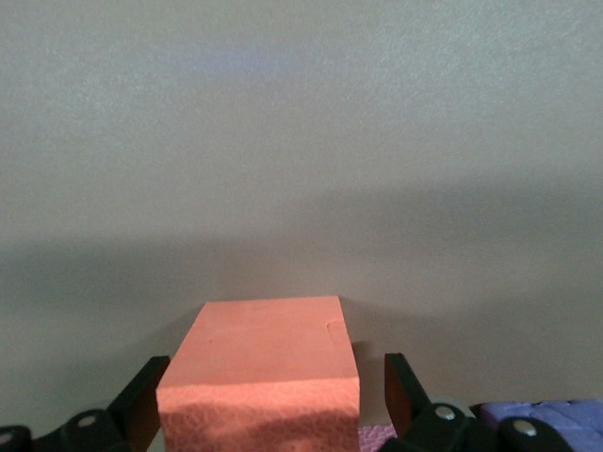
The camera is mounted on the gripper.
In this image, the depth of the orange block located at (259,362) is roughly 118 mm.
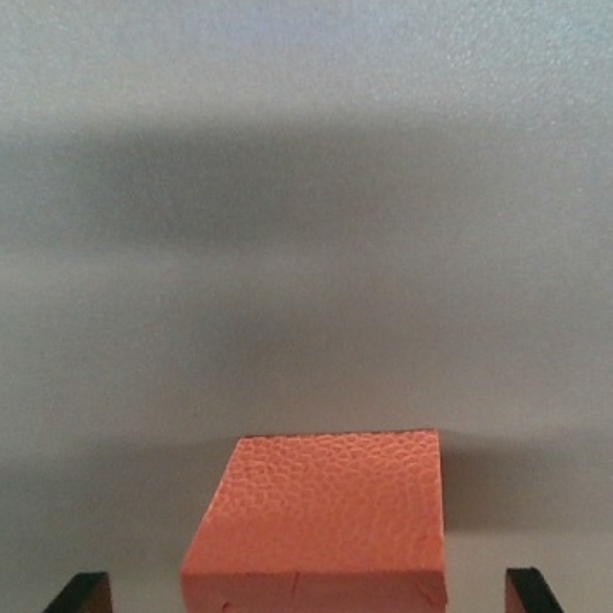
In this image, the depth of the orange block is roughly 144 mm.
